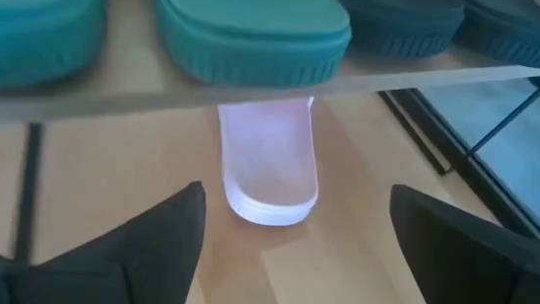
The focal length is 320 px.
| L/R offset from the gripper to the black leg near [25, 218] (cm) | left 19.0 |
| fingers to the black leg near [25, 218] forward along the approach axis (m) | 0.100 |
